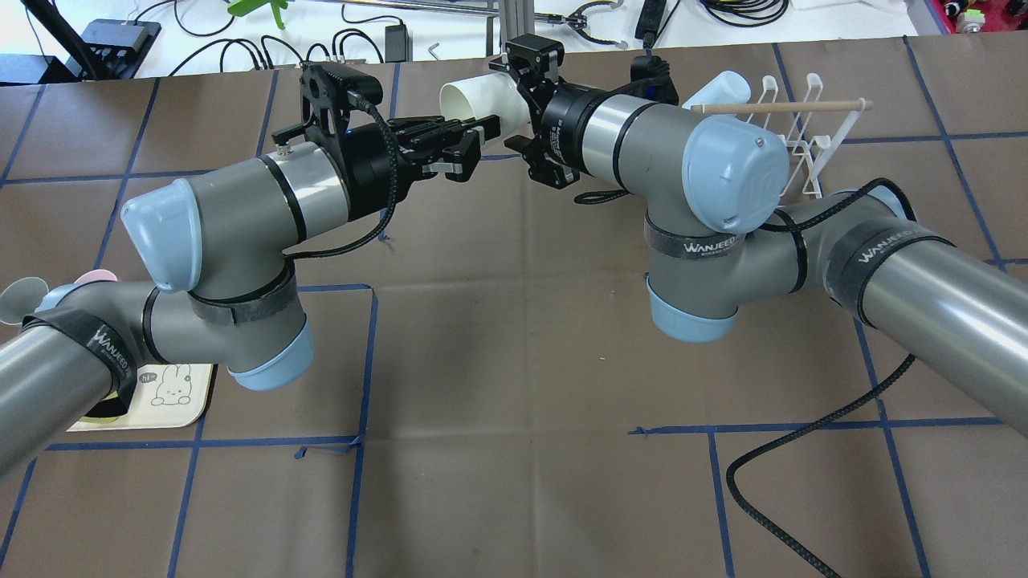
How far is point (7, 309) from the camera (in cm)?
83.6
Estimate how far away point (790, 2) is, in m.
1.212
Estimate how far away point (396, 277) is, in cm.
89.9
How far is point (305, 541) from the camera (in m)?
0.745
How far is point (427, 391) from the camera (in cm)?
82.2
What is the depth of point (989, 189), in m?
0.907
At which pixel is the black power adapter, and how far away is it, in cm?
(398, 39), 121.7 cm
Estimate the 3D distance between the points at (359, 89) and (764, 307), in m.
0.669
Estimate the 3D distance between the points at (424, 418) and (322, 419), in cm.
14.8
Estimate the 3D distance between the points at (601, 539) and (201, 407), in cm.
60.2
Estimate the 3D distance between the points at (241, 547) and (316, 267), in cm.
41.5
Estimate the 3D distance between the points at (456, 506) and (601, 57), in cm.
83.6
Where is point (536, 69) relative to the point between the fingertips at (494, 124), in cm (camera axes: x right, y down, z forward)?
4.1, -3.3, -5.8
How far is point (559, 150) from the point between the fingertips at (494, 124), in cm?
10.4
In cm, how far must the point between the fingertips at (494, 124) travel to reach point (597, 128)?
15.2
